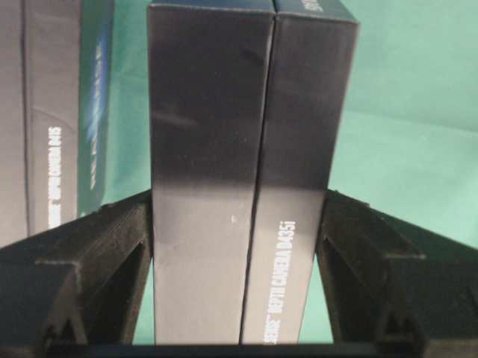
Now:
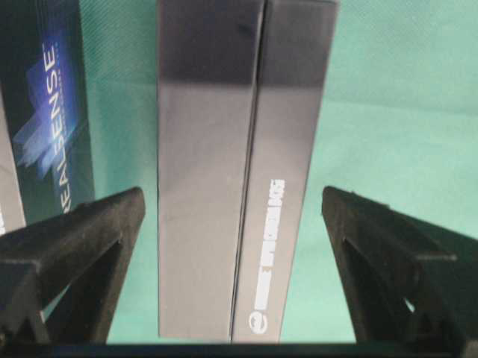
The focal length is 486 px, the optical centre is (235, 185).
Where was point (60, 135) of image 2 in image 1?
[96, 113]
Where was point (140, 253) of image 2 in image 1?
hidden
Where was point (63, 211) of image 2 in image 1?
[91, 179]
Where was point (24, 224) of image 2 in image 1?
[76, 175]
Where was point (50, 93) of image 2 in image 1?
[96, 77]
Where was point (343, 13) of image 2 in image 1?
hidden
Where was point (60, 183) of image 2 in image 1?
[93, 153]
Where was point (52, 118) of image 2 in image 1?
[95, 97]
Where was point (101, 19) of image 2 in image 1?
[130, 26]
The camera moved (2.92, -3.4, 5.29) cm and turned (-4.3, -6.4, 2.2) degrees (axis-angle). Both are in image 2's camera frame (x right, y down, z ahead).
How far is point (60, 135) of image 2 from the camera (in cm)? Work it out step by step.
In image 1: (96, 113)
Lens distortion: small
Without the rotation = (96, 113) rotated by (4.3, 6.4, -2.2) degrees = (148, 82)
Parallax in x = 148 − 60 = 88 px
Pixels from centre = 148 − 235 = -87 px
Depth = (focal length × move right − pixels from centre × move ahead) ÷ parallax = (486 × 2.92 − (-87) × 5.29) ÷ 88 = (1419.12 − (-460.23)) ÷ 88 = 1879.35 ÷ 88 = 21.4 cm
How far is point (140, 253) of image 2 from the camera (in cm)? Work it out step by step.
In image 1: hidden, so can't triangulate
Estimated depth ≈ 30.0 cm
